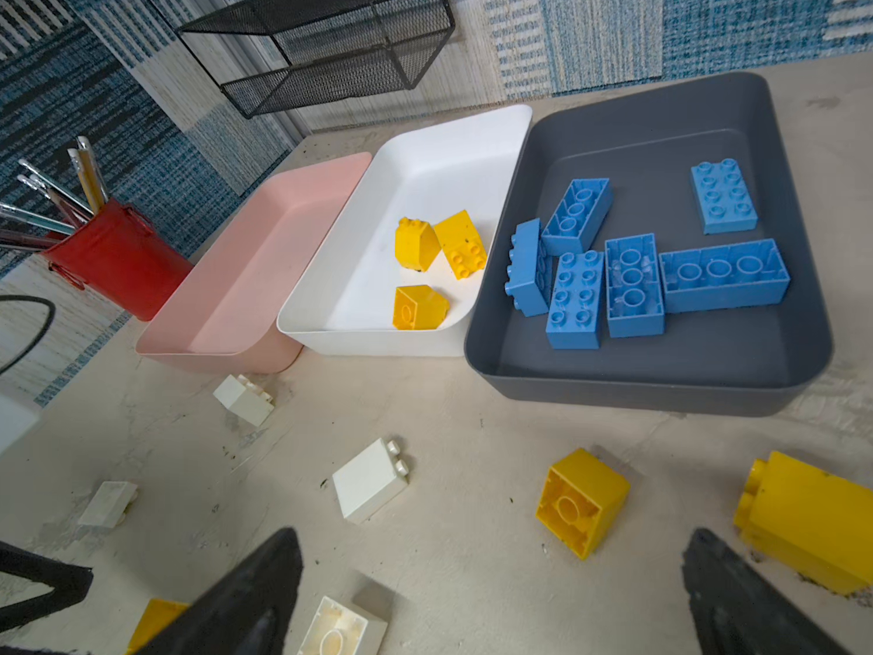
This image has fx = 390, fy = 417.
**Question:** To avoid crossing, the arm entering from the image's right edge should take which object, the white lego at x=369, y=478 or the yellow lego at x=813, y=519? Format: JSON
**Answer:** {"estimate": "the yellow lego"}

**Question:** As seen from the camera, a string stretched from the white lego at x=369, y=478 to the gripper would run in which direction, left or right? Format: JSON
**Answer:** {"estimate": "right"}

